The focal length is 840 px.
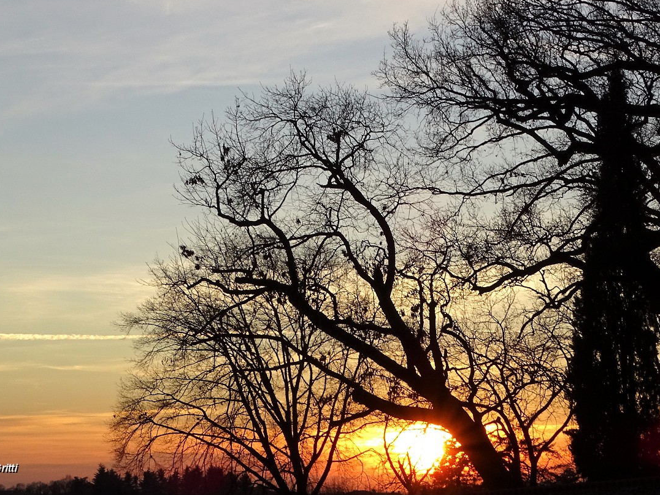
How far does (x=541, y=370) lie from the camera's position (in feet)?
65.8

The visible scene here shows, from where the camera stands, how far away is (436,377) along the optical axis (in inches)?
664

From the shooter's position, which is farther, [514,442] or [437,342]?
[514,442]

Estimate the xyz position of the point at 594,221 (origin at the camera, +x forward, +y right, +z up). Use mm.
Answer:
(15143, 4822, 480)

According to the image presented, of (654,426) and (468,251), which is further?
(654,426)

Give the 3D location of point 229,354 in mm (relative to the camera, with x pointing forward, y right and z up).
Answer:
(23570, -2834, -3015)

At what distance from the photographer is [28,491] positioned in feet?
111

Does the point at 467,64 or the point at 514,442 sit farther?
the point at 514,442

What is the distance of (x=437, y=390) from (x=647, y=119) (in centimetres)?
666

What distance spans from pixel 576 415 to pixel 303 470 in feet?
29.4

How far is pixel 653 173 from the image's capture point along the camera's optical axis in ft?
50.9

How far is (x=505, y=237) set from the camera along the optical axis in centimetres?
1586

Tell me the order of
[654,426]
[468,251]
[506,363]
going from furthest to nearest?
1. [654,426]
2. [506,363]
3. [468,251]

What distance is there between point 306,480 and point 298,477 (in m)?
0.29

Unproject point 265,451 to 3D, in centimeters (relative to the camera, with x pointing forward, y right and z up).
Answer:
(2790, -215, -677)

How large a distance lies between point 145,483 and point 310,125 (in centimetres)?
3057

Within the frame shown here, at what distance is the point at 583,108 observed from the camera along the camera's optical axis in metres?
16.0

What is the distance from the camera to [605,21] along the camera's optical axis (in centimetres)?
1607

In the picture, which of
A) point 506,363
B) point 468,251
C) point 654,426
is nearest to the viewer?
point 468,251

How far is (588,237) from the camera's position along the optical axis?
15.4m

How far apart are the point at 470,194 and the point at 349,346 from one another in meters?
4.00

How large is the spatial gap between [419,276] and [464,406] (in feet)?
9.70

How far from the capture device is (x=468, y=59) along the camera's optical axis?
16.9 meters
